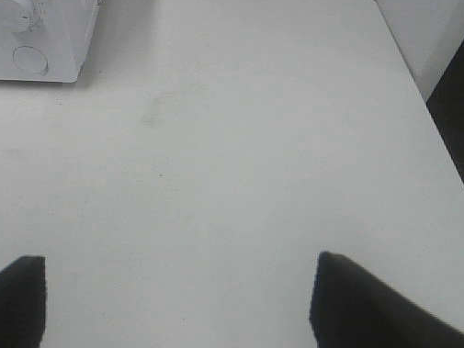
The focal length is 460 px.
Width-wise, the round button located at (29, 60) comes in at 3.4 centimetres.
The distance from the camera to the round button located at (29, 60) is 48.7 centimetres.
